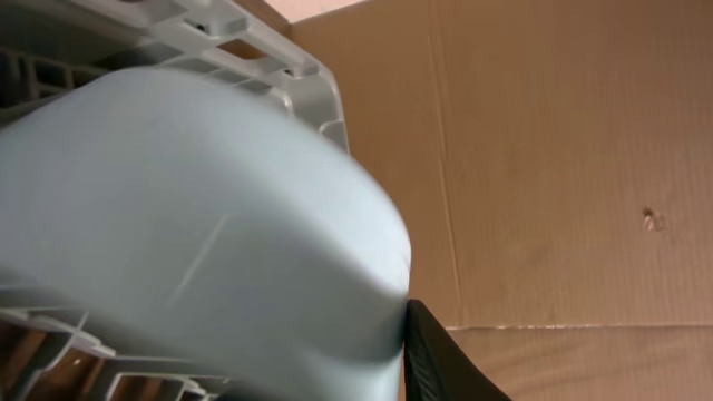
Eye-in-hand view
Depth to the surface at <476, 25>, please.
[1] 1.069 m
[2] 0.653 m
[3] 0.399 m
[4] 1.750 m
3

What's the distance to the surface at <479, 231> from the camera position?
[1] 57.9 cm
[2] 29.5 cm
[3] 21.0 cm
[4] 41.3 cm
4

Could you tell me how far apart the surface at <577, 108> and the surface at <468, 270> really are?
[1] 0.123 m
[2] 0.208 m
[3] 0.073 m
2

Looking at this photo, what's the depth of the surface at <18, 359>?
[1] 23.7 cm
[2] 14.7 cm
2

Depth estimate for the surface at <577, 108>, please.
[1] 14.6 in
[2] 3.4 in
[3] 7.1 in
1

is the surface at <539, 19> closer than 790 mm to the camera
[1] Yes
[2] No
1

